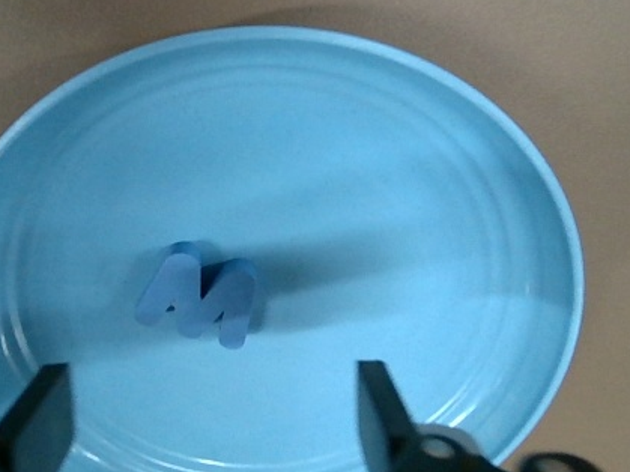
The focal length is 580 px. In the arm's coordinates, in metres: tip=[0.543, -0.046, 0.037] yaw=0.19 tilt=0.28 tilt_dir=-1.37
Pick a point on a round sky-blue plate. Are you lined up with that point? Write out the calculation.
Round sky-blue plate: pixel (265, 164)
Where the gripper would land: (218, 315)
Error right in the picture ≈ 0.015 m
Error up in the picture ≈ 0.050 m
Picture right, in the arm's axes = (cos(yaw), sin(yaw)) = (cos(0.19), sin(0.19)) = (0.982, 0.189)
Picture up, in the arm's axes = (-sin(yaw), cos(yaw)) = (-0.189, 0.982)
Move = error right × picture right + error up × picture up = 0.015 × (0.982, 0.189) + 0.050 × (-0.189, 0.982) = (0.005, 0.052) m
Target = tip + move = (0.543, -0.046) + (0.005, 0.052) = (0.548, 0.006) m
Length of the move = √(0.005² + 0.052²) = 0.052 m
Lined up (within 0.02 m)? 0.052 ≥ 0.02, so no
